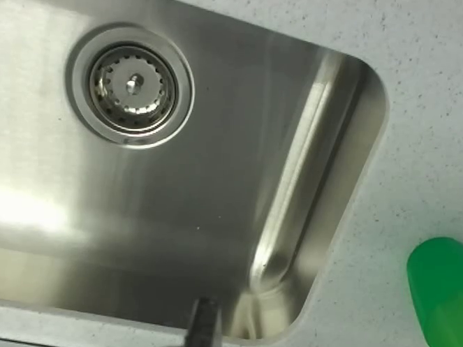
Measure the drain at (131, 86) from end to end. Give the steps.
Physical size ≈ 11.9 cm
Endpoints: (72, 57), (187, 114)
Size in pixels = √((187 − 72)² + (114 − 57)²) = 128 px
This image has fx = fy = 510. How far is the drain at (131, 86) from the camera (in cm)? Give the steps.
Distance from the camera = focal length × physical size ÷ size in pixels = 510 × 11.9 ÷ 128 = 47.4 cm
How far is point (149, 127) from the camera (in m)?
0.529
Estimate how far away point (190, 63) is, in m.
0.497
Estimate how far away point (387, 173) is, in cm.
39.7
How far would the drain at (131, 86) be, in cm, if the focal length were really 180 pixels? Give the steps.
Distance from the camera = focal length × physical size ÷ size in pixels = 180 × 11.9 ÷ 128 = 16.7 cm
